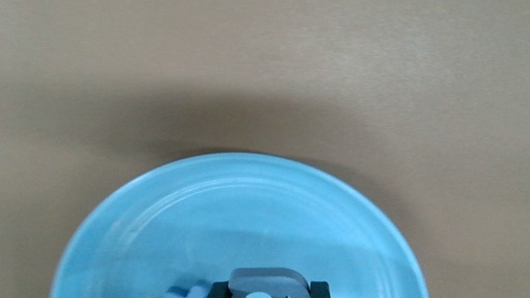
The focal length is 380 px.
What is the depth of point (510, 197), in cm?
20.7
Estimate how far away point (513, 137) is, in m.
0.201
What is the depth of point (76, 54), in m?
0.192
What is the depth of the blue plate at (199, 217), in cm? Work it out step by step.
True size ≈ 17.2 cm
Edges: (59, 263), (405, 242)
Apparent size = √((405 − 59)² + (263 − 242)²) = 347 px
Distance = focal length × true size / apparent size = 380 × 17.2 / 347 = 18.8 cm
